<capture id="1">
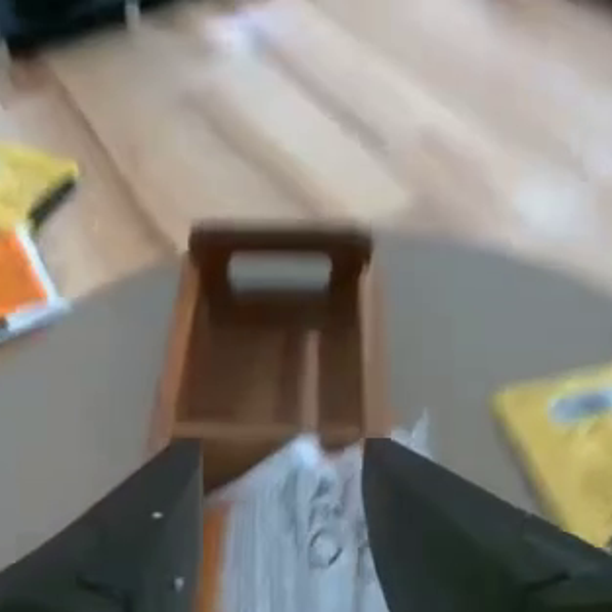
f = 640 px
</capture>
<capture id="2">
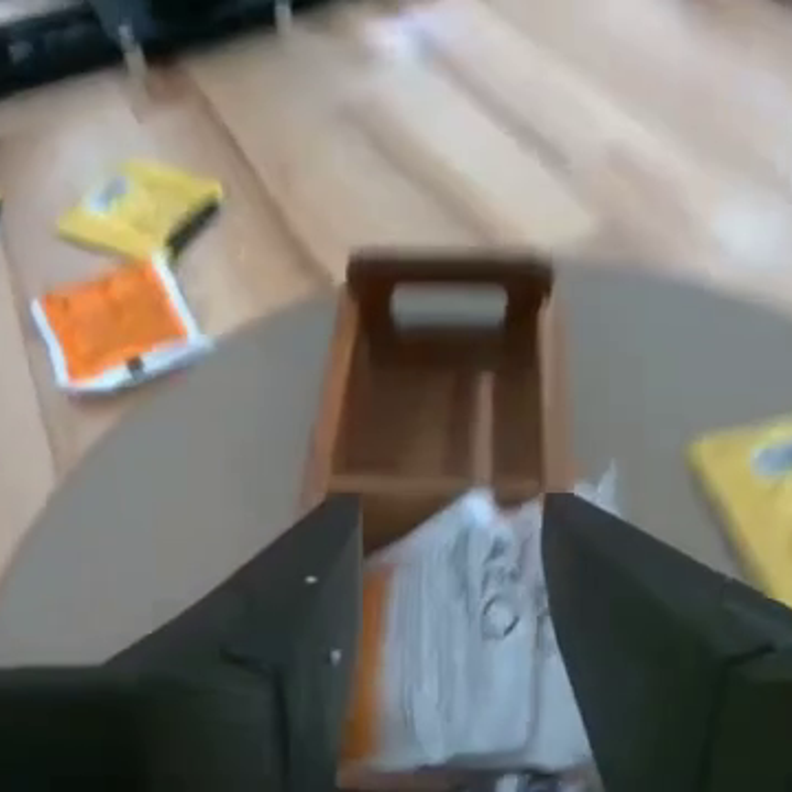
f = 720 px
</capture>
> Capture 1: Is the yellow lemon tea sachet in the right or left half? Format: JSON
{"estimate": "left"}
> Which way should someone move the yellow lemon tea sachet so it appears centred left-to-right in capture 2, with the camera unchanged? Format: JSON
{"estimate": "right"}
